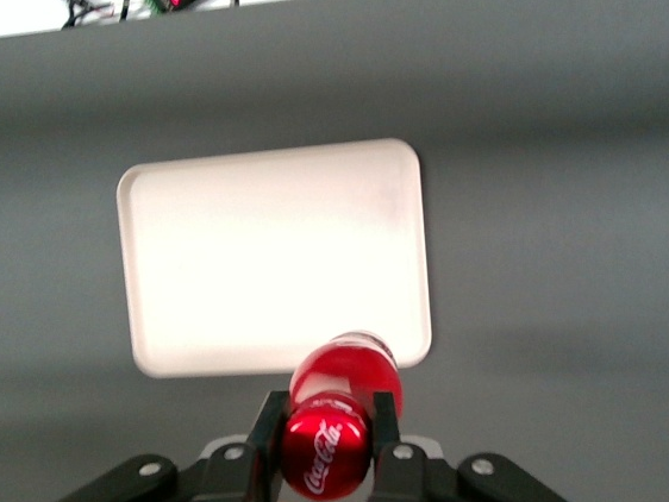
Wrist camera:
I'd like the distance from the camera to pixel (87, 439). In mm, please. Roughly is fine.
616 millimeters.
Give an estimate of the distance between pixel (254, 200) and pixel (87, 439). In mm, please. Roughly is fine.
393 millimeters.
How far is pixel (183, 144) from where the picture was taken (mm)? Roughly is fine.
582 millimeters.
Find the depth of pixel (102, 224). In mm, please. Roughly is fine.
602 millimeters.
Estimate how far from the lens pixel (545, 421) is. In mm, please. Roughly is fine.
530 millimeters.
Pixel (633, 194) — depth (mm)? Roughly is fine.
505 millimeters.
